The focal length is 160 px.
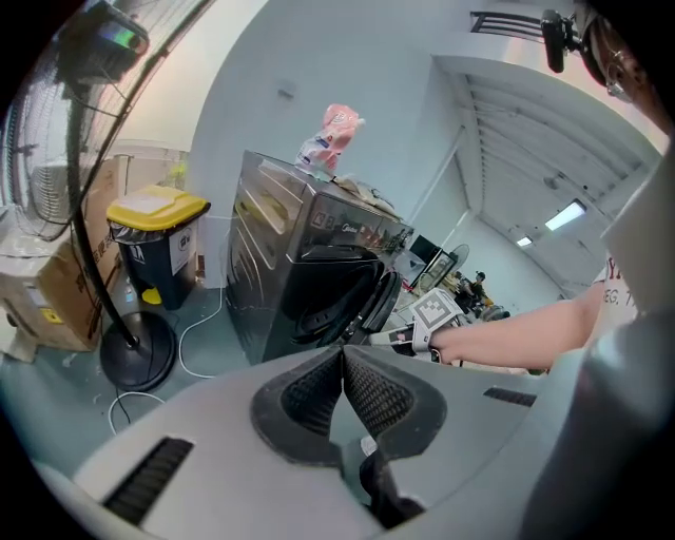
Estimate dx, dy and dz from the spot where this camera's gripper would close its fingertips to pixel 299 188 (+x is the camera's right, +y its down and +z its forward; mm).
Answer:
(-76, -190, 139)

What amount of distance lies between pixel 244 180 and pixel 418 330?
633 millimetres

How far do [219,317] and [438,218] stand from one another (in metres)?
3.68

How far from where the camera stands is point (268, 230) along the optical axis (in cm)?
33.4

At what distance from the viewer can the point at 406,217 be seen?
1976 mm

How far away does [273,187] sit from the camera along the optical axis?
1.001 ft

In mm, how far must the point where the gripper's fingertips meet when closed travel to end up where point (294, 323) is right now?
375

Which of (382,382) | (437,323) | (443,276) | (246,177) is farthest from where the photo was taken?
(443,276)

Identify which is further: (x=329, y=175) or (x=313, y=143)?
(x=329, y=175)

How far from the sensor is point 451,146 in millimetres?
1537

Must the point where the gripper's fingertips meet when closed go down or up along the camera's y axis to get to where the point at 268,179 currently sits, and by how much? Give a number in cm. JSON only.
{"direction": "up", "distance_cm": 25.7}

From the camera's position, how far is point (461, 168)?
2.28 m

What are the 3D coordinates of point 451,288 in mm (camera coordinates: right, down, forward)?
(3257, 579, 4017)

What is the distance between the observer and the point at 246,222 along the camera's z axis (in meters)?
0.43

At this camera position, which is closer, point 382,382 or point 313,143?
point 382,382

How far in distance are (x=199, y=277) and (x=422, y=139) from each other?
224.1 centimetres

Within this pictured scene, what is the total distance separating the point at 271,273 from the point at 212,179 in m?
0.74

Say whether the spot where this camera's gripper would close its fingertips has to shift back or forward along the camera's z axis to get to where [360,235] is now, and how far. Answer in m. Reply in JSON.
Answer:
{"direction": "forward", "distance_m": 0.249}

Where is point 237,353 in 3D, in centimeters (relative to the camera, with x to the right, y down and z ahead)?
(-49.8, 42.2, 65.2)

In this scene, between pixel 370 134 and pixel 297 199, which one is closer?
pixel 297 199

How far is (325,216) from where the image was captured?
26.4 centimetres

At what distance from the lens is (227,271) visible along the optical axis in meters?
0.68

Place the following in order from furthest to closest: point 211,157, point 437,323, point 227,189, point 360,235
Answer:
point 227,189, point 211,157, point 360,235, point 437,323

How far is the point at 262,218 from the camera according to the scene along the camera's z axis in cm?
35.2

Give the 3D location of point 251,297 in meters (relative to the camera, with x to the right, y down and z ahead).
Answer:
(-0.274, 0.093, 0.458)

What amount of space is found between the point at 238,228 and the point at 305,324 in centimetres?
44.8

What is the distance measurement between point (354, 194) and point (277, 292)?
0.39 m
